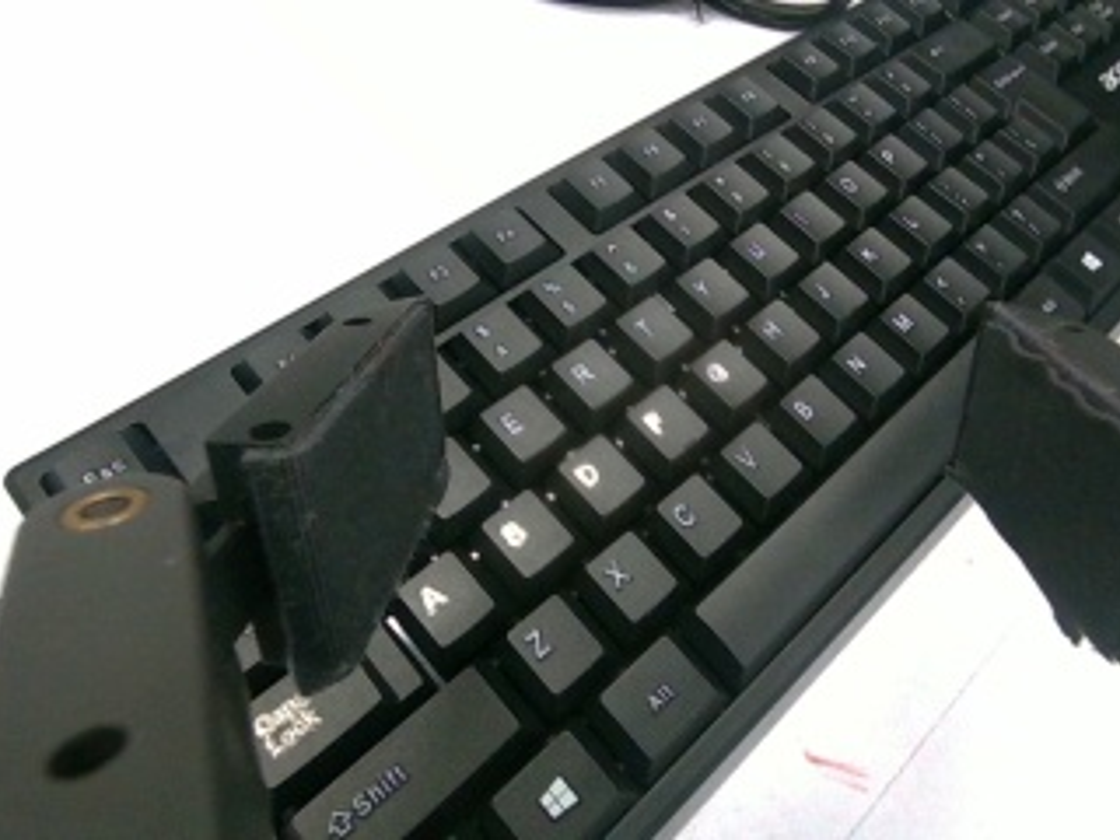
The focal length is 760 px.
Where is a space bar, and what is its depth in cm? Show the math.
Location: (750, 614)
Endpoints: (820, 489), (875, 544)
Size in pixels = √((875 - 820)² + (544 - 489)²) = 78 px
True size ≈ 1.6 cm
Distance from the camera = focal length · true size / size in pixels = 760 · 1.6 / 78 = 15.6 cm
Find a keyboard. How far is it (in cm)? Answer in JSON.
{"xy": [708, 299], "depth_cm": 17.7}
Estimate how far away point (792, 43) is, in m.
0.228
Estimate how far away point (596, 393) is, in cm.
16.1
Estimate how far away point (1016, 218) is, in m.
0.204
